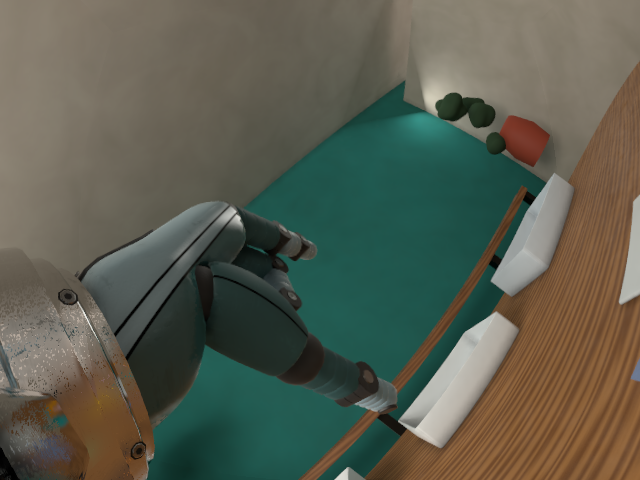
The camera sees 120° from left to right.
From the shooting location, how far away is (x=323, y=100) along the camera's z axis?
2.428 metres

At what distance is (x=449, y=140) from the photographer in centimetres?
269.5

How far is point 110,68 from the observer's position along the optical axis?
1047 millimetres

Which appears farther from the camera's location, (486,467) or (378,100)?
(378,100)

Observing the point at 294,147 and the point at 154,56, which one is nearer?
the point at 154,56

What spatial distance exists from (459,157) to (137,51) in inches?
103.86

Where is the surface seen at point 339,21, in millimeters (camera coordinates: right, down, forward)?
(150, -1681, 1940)

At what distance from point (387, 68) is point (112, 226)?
9.533 ft

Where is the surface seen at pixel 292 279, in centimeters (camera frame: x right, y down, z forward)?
(-19.4, 27.9, 214.6)

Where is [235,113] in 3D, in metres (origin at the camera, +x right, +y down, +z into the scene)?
(-0.554, -0.829, 1.840)

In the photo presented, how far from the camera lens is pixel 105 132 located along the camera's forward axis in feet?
4.025

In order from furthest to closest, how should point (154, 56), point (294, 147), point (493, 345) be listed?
point (294, 147) → point (154, 56) → point (493, 345)

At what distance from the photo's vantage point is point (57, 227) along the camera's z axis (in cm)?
125.1

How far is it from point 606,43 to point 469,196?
1.737 metres

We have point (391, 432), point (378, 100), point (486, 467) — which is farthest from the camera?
point (378, 100)

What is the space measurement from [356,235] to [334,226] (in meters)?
0.184

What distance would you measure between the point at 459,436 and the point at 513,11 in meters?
2.615

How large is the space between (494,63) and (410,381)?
2.538 m

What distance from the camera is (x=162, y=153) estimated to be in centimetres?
159.3

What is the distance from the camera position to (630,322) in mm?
274

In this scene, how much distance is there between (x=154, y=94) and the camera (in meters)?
1.326

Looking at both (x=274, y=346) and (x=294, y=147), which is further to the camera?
(x=294, y=147)

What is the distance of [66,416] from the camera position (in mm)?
27
